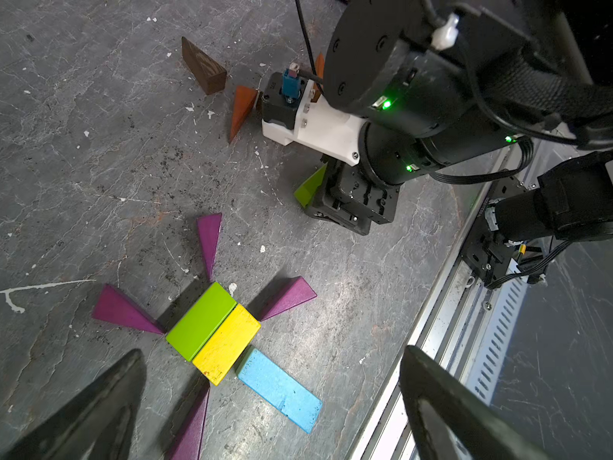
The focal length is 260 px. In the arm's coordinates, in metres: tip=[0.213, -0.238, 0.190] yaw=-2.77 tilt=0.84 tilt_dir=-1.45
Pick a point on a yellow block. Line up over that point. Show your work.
Yellow block: pixel (227, 344)
Spot straight below the gripper: (229, 337)
Offset right in the image ≈ -0.002 m
Offset up in the image ≈ -0.005 m
Image right, in the arm's axes = (cos(yaw), sin(yaw)) = (cos(-2.77), sin(-2.77)) = (-0.932, -0.363)
Image up, in the arm's axes = (-sin(yaw), cos(yaw)) = (0.363, -0.932)
Move = offset right × image right + offset up × image up = -0.002 × (-0.932, -0.363) + (-0.005) × (0.363, -0.932) = (0.000, 0.005) m
Target = tip + move = (0.213, -0.238) + (0.000, 0.005) = (0.213, -0.233) m
Distance to move = √(0.000² + 0.005²) = 0.005 m
Lined up to begin with (within 0.02 m)? 0.005 < 0.02, so yes
